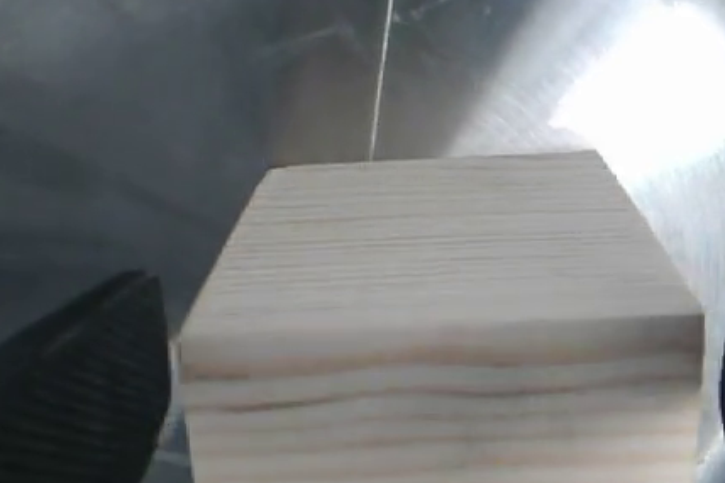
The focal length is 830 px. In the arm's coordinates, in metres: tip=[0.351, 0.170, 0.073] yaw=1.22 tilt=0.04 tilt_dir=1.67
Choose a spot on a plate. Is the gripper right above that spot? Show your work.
Plate: at (102, 27)
Where the gripper would land: (447, 379)
Error right in the picture ≈ -0.071 m
Error up in the picture ≈ 0.034 m
Picture right, in the arm's axes = (cos(yaw), sin(yaw)) = (cos(1.22), sin(1.22)) = (0.344, 0.939)
Picture up, in the arm's axes = (-sin(yaw), cos(yaw)) = (-0.939, 0.344)
Move = error right × picture right + error up × picture up = -0.071 × (0.344, 0.939) + 0.034 × (-0.939, 0.344) = (-0.056, -0.055) m
New position = tip + move = (0.351, 0.170) + (-0.056, -0.055) = (0.295, 0.115) m
Length of the move = √((-0.056)² + (-0.055)²) = 0.078 m
Lined up (within 0.02 m)? 0.078 ≥ 0.02, so no
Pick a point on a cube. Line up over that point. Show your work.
Cube: at (439, 366)
Where the gripper would land: (447, 379)
Error right in the picture ≈ -0.002 m
Error up in the picture ≈ 0.009 m
Picture right, in the arm's axes = (cos(yaw), sin(yaw)) = (cos(1.22), sin(1.22)) = (0.344, 0.939)
Picture up, in the arm's axes = (-sin(yaw), cos(yaw)) = (-0.939, 0.344)
Move = error right × picture right + error up × picture up = -0.002 × (0.344, 0.939) + 0.009 × (-0.939, 0.344) = (-0.009, 0.001) m
New position = tip + move = (0.351, 0.170) + (-0.009, 0.001) = (0.342, 0.171) m
Length of the move = √((-0.009)² + 0.001²) = 0.009 m
Lined up before the move (within 0.02 m)? 0.009 < 0.02, so yes
